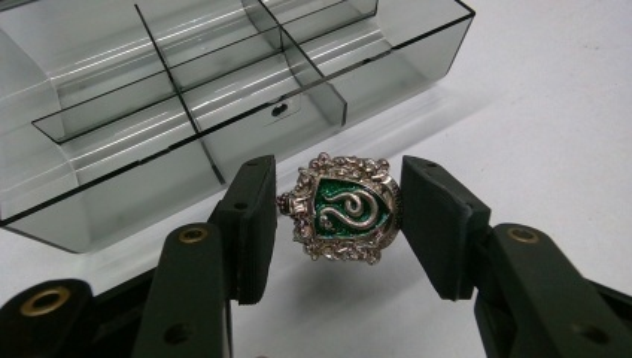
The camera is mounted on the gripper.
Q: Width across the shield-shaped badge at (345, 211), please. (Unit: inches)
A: That'd be about 1.4 in.
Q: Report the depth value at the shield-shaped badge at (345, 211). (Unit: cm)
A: Maybe 9.0 cm.
